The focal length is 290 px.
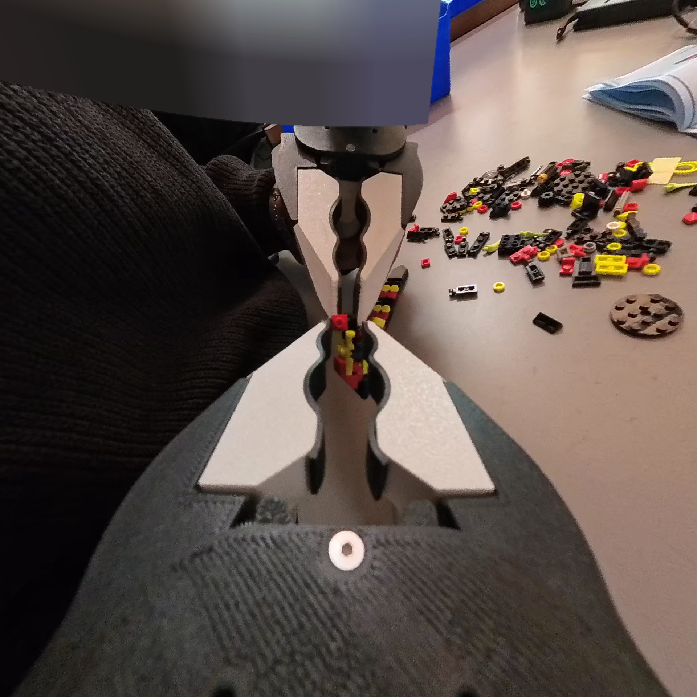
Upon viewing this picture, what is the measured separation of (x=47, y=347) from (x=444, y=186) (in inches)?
14.76

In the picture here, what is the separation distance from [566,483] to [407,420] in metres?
0.129

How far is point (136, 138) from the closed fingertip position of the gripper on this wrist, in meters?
0.178

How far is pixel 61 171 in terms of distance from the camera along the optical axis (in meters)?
0.136

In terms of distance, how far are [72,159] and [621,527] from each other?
12.26 inches

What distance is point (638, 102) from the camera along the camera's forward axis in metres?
0.281

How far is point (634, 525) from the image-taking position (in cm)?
13.3

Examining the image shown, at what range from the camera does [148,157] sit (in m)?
0.184

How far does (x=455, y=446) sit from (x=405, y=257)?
25.6cm

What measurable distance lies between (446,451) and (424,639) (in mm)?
37

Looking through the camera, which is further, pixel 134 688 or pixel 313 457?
pixel 313 457

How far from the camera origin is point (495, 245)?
0.836 feet

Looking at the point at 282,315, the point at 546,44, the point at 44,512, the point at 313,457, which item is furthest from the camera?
the point at 546,44

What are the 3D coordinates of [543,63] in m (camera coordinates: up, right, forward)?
(0.404, 0.276, 0.414)

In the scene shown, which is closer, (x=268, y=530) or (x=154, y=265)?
(x=268, y=530)

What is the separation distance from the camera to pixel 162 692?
36mm

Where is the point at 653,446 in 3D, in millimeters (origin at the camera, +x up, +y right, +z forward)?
(-49, 151, 145)

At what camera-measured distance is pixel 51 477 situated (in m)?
0.119

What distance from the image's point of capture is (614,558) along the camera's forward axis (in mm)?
129

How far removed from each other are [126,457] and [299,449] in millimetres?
128

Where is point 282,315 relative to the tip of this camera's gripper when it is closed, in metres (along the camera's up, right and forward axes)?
(0.014, -0.056, 0.094)

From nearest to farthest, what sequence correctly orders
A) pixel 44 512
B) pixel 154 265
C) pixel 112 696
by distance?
pixel 112 696 < pixel 44 512 < pixel 154 265

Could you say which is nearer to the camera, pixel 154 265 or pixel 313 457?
pixel 313 457

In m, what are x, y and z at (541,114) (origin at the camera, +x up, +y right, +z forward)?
(0.276, 0.228, 0.345)

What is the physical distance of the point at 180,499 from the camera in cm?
6.1

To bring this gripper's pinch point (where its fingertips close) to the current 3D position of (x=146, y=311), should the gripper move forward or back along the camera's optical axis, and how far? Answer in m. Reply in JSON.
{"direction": "forward", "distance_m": 0.021}

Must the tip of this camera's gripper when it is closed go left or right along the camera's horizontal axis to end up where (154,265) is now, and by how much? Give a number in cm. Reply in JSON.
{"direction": "left", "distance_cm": 11.9}
